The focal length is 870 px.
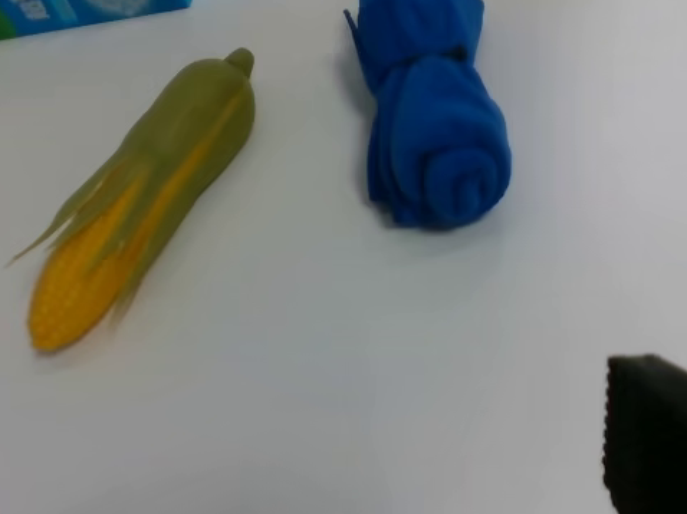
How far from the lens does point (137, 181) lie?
40.7 centimetres

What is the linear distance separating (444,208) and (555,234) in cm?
5.6

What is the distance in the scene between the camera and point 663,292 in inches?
15.37

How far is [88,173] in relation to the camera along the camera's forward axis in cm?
47.6

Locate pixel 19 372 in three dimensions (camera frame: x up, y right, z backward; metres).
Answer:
(-0.053, -0.149, -0.404)

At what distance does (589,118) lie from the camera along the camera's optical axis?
1.504ft

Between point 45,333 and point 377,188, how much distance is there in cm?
16.9

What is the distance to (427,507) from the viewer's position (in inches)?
13.53

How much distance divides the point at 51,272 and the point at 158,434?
3.46 inches

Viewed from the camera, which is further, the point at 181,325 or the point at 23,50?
the point at 23,50

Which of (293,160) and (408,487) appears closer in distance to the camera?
(408,487)

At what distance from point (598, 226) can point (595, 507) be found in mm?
138

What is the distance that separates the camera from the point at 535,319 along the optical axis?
1.277ft

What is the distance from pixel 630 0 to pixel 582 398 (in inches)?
10.21

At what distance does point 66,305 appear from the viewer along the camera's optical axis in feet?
1.277

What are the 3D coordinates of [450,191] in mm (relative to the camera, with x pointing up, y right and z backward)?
(30, 49, -398)

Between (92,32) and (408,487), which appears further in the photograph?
(92,32)

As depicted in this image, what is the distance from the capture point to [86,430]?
382mm

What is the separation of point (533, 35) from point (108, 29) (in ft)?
0.848

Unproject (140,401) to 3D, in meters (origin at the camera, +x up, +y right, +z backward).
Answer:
(-0.064, -0.090, -0.387)

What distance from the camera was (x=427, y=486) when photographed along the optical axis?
34.9 centimetres
